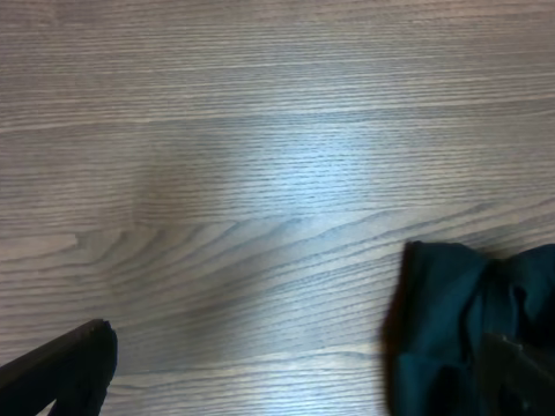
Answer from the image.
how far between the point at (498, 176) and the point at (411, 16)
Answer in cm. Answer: 17.1 cm
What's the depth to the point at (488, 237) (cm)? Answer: 34.8 cm
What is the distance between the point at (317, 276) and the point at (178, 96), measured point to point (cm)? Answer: 19.7 cm
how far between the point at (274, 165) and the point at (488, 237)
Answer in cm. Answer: 21.5 cm
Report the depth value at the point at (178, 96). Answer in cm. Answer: 32.3 cm
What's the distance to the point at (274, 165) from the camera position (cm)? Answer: 33.0 cm
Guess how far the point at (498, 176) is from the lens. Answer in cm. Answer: 34.8 cm
